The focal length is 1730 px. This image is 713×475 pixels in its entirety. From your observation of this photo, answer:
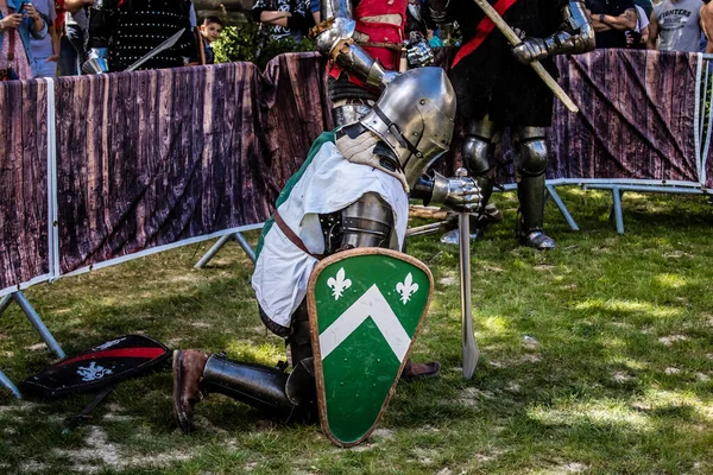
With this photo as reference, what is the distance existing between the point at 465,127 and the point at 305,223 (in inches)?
211

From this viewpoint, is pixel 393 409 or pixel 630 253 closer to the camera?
pixel 393 409

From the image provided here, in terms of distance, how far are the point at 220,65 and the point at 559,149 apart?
3209 millimetres

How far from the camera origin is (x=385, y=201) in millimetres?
5906

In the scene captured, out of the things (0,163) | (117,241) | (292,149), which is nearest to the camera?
(0,163)

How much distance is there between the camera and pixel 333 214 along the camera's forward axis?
5.98 meters

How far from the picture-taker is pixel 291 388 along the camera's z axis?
6050mm

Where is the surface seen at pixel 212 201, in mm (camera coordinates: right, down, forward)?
(-780, -196, 9360)

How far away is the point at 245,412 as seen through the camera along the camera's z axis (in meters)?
6.46

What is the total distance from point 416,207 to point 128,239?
340 centimetres

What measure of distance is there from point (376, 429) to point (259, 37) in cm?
516

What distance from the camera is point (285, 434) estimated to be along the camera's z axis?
6.08 meters

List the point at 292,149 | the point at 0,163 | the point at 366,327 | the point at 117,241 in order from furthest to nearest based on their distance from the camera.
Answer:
the point at 292,149 > the point at 117,241 > the point at 0,163 > the point at 366,327

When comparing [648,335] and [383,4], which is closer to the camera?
[648,335]

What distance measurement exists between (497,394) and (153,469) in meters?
1.71

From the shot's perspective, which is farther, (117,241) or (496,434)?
(117,241)

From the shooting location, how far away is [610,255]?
10.3 meters

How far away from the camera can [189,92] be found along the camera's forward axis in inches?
350

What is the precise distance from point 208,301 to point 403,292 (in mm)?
3218

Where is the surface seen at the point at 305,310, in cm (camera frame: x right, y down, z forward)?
(-18, 26, 619)

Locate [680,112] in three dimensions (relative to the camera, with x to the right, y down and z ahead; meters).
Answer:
(2.14, -0.83, 11.44)

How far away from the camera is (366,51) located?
30.6ft

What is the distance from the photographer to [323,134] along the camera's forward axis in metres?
6.33
